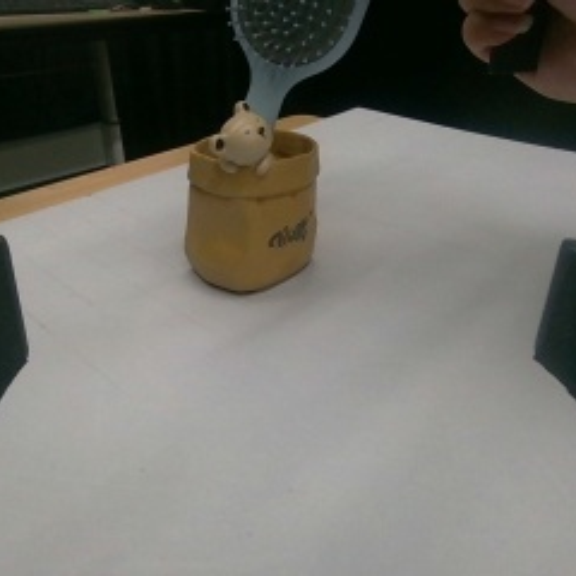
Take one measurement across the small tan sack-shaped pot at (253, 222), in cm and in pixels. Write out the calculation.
Real span ≈ 7.6 cm
Opposite edges: (189, 209), (316, 214)
Apparent span = √((316 − 189)² + (214 − 209)²) = 127 px
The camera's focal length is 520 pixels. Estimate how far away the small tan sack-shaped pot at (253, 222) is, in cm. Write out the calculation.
Depth = focal length × real span ÷ apparent span = 520 × 7.6 ÷ 127 = 31.1 cm
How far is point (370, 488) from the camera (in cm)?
19.6
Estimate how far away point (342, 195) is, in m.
0.447
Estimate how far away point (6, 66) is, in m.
1.614
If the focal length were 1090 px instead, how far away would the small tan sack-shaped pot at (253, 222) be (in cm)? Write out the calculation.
Depth = focal length × real span ÷ apparent span = 1090 × 7.6 ÷ 127 = 65.2 cm
